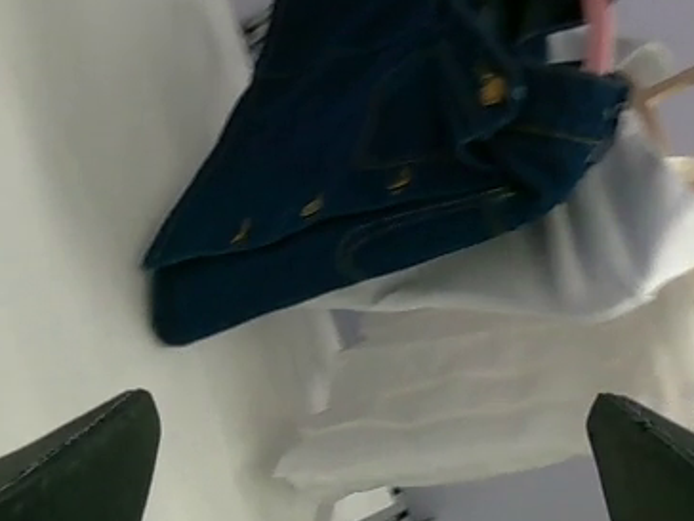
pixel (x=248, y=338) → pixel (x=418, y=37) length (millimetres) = 331
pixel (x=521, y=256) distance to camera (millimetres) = 501
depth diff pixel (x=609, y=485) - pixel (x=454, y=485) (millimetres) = -787
